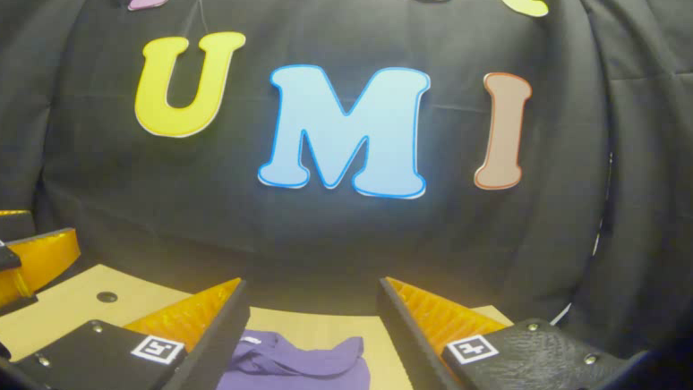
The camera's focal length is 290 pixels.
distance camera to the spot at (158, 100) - 0.541 m
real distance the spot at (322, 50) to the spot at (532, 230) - 0.693 m
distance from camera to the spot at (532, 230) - 0.604 m
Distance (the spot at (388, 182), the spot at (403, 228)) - 0.115 m
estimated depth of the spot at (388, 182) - 0.562 m
